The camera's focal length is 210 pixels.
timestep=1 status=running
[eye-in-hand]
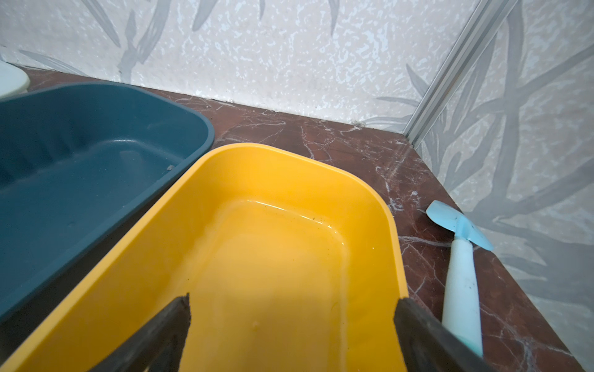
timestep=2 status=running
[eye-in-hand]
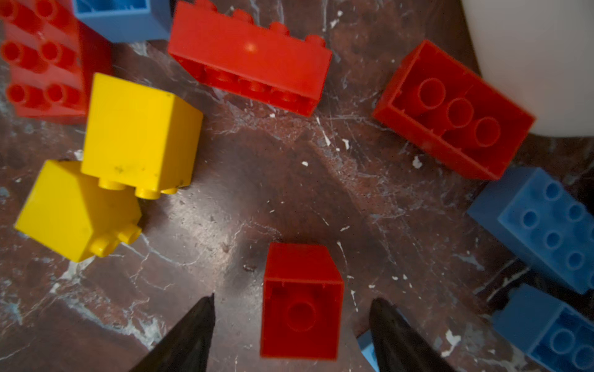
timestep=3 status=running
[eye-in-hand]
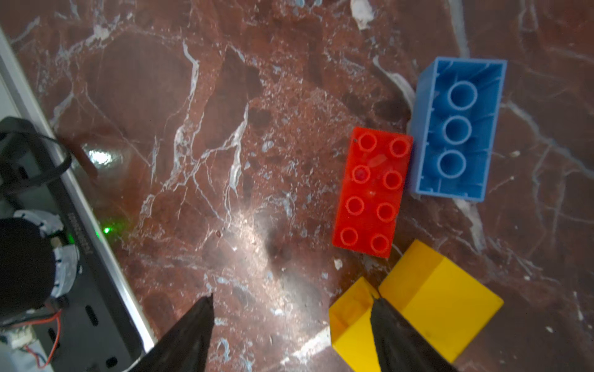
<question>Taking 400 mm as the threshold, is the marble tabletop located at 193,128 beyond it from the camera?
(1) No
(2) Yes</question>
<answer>1</answer>
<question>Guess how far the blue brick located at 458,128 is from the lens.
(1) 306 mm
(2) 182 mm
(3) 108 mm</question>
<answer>3</answer>
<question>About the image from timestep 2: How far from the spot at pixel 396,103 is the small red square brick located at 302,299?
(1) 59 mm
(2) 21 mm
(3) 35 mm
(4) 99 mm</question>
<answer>4</answer>
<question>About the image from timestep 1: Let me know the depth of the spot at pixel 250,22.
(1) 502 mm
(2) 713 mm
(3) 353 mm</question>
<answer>3</answer>
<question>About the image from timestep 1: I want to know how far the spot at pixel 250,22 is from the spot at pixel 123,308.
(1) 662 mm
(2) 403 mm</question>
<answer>2</answer>
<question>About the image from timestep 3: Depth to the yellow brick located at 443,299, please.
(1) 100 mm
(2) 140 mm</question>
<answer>1</answer>
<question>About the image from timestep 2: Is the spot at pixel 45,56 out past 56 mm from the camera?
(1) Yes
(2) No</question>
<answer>1</answer>
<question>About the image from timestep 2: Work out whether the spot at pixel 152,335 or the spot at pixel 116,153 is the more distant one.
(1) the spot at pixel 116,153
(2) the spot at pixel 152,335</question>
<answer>2</answer>
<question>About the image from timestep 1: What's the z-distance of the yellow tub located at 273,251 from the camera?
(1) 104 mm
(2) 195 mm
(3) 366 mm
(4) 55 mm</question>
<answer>2</answer>
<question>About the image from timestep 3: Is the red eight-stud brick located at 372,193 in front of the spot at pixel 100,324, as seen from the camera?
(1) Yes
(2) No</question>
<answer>1</answer>
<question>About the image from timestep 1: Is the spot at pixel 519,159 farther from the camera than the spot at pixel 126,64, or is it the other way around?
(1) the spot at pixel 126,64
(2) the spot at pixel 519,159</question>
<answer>1</answer>
